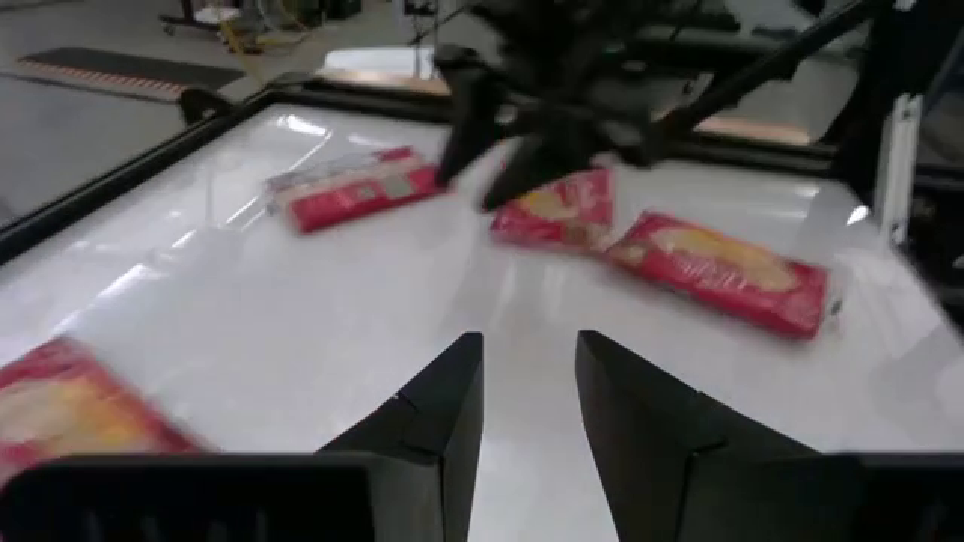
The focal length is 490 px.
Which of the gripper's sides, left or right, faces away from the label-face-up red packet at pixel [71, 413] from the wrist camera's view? right
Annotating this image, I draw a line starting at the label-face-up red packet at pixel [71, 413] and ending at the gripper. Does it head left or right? right
